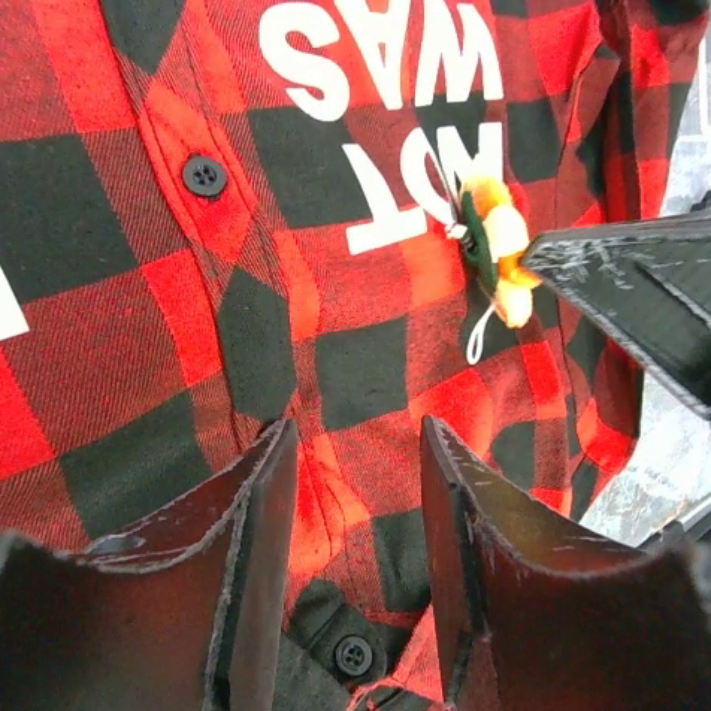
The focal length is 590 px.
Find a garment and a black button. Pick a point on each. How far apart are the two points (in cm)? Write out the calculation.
Garment: at (138, 320), depth ~ 15.3 cm
Black button: at (203, 175), depth ~ 16.8 cm
Difference across the image ~ 4.5 cm
Depth difference = 16.8 - 15.3 = 1.5 cm
Straight-line distance = sqrt(difference across the image**2 + depth difference**2) = sqrt(4.5**2 + 1.5**2) = 4.7 cm
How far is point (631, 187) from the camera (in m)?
0.306
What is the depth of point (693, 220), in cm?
18.9
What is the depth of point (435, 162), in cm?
22.4
